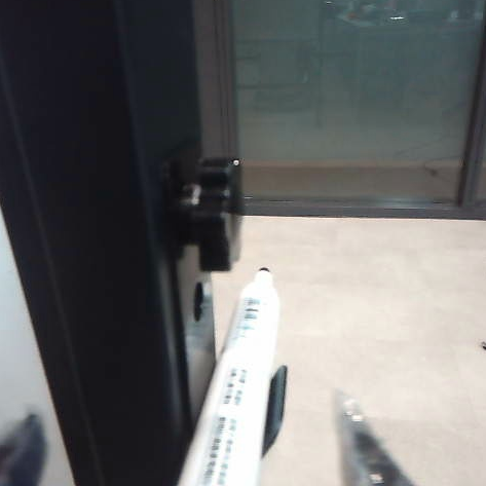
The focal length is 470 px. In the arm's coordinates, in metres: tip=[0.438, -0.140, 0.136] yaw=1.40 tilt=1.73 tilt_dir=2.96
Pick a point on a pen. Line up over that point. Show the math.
Pen: pixel (238, 389)
Going straight down, the gripper lands at: (190, 419)
Gap right in the picture ~ 0.010 m
Gap up in the picture ~ 0.012 m
Picture right, in the arm's axes = (cos(yaw), sin(yaw)) = (cos(1.40), sin(1.40)) = (0.170, 0.985)
Picture up, in the arm's axes = (-sin(yaw), cos(yaw)) = (-0.985, 0.170)
Move = gap right * picture right + gap up * picture up = 0.010 * (0.170, 0.985) + 0.012 * (-0.985, 0.170) = (-0.010, 0.012) m
New position = tip + move = (0.438, -0.140) + (-0.010, 0.012) = (0.428, -0.128) m
Distance to move = sqrt((-0.010)**2 + 0.012**2) = 0.016 m
Lined up to begin with (within 0.02 m)? 0.016 < 0.02, so yes
